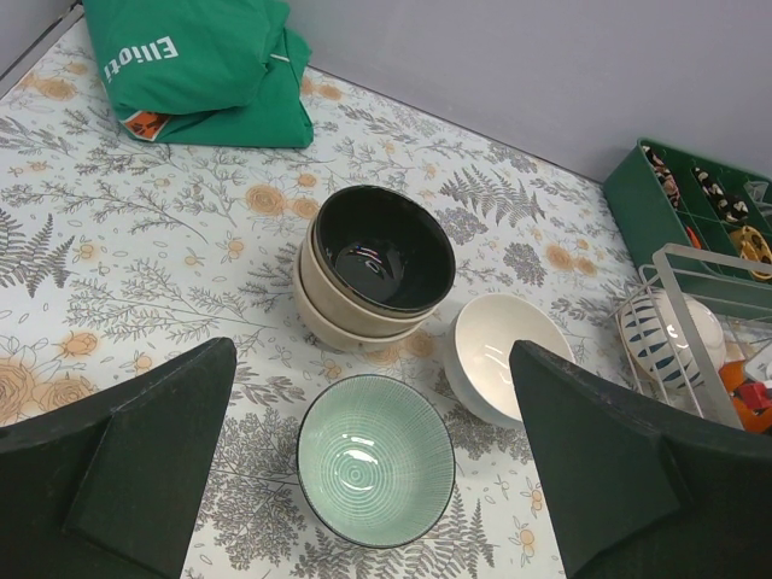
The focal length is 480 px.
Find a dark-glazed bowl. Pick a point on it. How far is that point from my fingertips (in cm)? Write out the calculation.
Where the fingertips would meet: pixel (372, 351), depth ≈ 14.9 cm
Dark-glazed bowl: pixel (384, 247), depth ≈ 39.1 cm
Forward = object depth - fingertip depth = 39.1 - 14.9 = 24.2 cm
Right of the fingertips ≈ 0.8 cm
Down from the fingertips ≈ -5.6 cm
Total distance = √(forward² + right² + down²) = √(24.2² + 0.8² + (-5.6)²) = 24.9 cm
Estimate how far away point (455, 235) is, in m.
0.54
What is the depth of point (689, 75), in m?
0.59
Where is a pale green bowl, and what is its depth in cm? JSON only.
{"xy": [376, 463], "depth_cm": 35.9}
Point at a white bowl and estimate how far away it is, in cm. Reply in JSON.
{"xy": [495, 320], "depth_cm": 42.8}
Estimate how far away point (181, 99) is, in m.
0.42
